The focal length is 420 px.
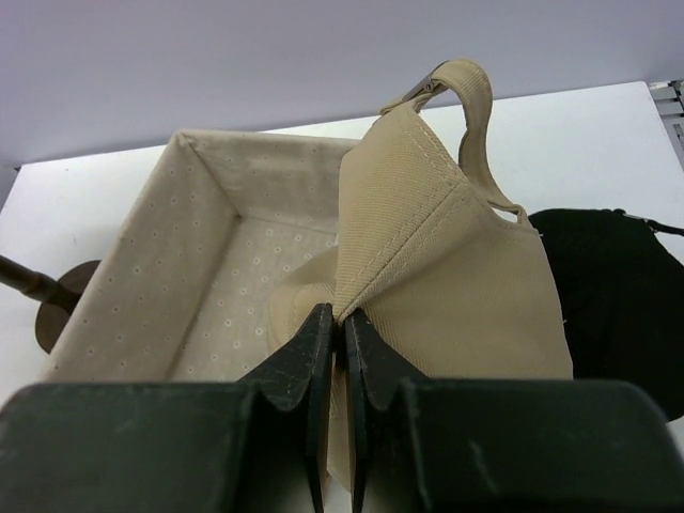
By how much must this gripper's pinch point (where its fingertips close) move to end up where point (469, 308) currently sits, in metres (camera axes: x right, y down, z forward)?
(0.054, 0.002, 0.017)

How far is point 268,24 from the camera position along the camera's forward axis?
54.8cm

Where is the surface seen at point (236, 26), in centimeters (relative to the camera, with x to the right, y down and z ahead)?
(-13.7, -30.4, 55.3)

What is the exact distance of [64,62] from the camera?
24.25 inches

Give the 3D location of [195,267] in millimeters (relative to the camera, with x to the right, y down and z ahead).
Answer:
(-193, 17, 561)

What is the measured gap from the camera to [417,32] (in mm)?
550

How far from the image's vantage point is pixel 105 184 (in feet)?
2.452

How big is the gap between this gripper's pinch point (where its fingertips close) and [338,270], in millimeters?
17

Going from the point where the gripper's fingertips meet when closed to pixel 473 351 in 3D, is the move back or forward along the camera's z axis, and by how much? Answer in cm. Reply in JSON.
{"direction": "forward", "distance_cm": 1.9}

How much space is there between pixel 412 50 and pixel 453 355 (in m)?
0.524

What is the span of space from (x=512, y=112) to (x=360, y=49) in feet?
0.801

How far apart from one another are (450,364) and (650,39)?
0.623 metres

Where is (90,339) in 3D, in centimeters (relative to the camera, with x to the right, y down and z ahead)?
(-25.3, 8.6, 42.3)

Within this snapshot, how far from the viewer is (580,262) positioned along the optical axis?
0.269 meters

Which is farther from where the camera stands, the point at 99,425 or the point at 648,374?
the point at 648,374

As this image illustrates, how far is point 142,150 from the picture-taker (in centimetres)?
76.8

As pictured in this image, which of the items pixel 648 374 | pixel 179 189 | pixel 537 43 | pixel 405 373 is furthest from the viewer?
pixel 537 43

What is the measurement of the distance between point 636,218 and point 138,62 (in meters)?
0.649

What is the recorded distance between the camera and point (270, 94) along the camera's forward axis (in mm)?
655

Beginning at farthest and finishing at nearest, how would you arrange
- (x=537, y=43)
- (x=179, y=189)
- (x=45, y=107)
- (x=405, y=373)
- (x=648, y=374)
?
(x=45, y=107)
(x=537, y=43)
(x=179, y=189)
(x=648, y=374)
(x=405, y=373)

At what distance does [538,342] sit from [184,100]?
0.665m

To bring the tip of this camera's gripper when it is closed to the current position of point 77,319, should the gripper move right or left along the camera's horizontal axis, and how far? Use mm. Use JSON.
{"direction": "left", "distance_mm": 255}

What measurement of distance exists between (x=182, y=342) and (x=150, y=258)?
13.6cm

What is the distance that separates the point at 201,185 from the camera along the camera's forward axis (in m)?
0.542

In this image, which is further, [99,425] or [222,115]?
[222,115]

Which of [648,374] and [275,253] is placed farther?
[275,253]

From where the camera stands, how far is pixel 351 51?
580mm
